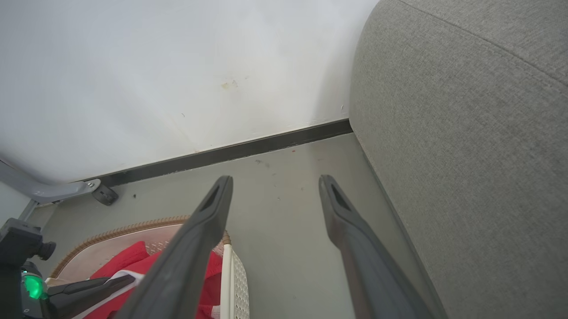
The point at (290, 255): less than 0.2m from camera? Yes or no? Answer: no
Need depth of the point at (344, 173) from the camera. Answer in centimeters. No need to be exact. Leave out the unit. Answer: 50
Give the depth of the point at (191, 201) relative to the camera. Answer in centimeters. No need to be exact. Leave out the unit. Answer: 54
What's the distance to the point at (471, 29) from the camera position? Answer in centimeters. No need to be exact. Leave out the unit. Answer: 17
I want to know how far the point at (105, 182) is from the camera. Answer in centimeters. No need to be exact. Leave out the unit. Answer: 61
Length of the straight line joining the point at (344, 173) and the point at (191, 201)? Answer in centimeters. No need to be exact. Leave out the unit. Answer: 38
